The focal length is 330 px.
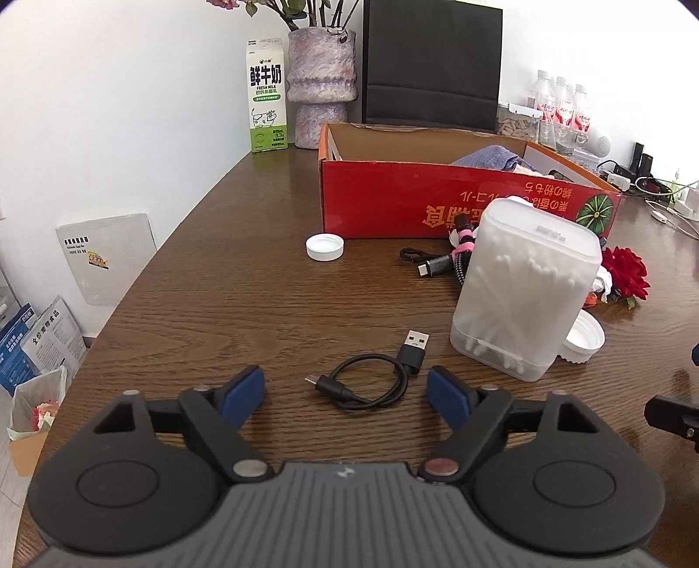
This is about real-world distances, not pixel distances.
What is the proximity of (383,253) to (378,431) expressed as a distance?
0.157 m

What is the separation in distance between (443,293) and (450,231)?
0.081 m

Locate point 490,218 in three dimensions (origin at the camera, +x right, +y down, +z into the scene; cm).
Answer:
(6.6, -3.4, 13.7)

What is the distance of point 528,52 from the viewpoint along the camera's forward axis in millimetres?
508

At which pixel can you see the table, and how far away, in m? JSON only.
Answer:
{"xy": [244, 297], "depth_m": 0.221}

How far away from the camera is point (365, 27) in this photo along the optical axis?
451mm

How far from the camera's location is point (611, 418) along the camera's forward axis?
132mm

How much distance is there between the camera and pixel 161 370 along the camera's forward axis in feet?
0.546

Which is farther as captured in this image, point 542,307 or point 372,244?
point 372,244

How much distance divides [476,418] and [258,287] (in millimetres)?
184

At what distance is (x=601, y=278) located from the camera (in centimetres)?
20.2

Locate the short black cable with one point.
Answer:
(366, 385)

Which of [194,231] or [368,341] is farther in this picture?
[194,231]

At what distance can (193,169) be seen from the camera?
0.691 meters

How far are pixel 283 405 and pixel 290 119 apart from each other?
0.597 metres

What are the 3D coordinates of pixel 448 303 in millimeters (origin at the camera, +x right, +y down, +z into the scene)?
(69, 7, 217)

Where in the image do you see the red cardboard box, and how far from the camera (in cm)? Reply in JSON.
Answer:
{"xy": [393, 201], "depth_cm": 26.0}

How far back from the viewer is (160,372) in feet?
0.541

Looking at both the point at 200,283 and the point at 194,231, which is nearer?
the point at 200,283

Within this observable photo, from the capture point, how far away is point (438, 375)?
5.04 inches
